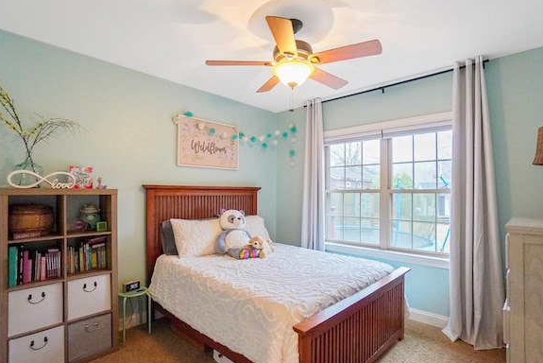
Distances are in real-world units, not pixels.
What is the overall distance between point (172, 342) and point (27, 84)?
2.36 m

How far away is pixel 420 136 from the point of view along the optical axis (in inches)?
120

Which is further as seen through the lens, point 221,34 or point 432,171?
point 432,171

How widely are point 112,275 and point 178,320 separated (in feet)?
2.17

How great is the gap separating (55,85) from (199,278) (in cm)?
194

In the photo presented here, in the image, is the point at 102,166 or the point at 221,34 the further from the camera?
the point at 102,166

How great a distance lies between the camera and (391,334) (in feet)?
7.82

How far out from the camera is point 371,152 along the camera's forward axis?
135 inches

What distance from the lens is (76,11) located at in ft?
6.48

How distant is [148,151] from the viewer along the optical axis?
295cm

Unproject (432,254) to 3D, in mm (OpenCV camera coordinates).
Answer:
(1603, 731, 2915)

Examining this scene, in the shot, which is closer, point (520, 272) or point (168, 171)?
point (520, 272)

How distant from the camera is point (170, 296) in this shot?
2.51 meters

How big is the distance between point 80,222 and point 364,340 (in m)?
2.34

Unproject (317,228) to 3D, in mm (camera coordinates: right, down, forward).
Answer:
(565, 571, 3587)

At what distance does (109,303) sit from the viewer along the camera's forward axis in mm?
2359

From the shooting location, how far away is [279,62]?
6.18 ft

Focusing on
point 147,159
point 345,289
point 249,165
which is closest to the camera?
point 345,289

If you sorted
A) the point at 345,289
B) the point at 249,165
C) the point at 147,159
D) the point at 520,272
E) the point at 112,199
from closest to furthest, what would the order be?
the point at 520,272 → the point at 345,289 → the point at 112,199 → the point at 147,159 → the point at 249,165

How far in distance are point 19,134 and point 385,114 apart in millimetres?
3292

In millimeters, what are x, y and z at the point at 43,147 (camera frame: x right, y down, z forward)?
(-1800, -264, 2373)

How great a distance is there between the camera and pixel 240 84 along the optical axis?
3.18m

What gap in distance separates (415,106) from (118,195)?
301 cm
